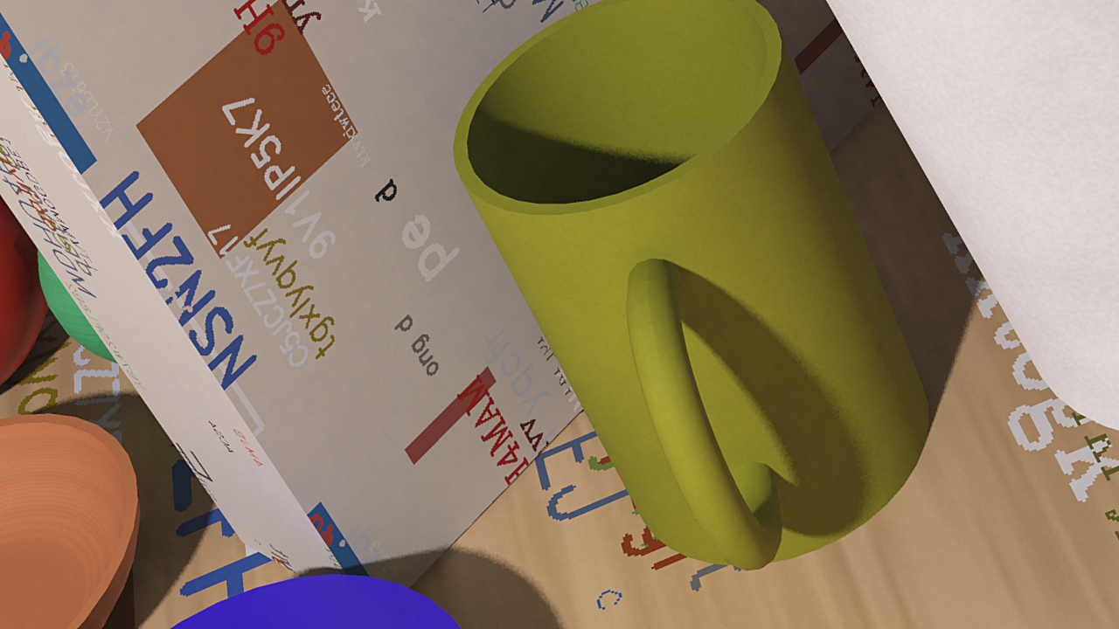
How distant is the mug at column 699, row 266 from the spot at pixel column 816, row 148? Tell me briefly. About 3.7 cm.
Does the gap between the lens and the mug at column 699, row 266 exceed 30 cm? Yes.
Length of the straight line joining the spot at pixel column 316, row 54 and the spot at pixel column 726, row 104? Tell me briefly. approx 8.7 cm
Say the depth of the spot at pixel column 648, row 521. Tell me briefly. 52.5 cm from the camera.
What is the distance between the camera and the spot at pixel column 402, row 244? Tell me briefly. Approximately 51.7 cm.
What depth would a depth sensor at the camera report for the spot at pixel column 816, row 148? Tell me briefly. Its depth is about 47.3 cm.
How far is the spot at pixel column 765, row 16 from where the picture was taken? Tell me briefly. Roughly 47.2 cm from the viewpoint.
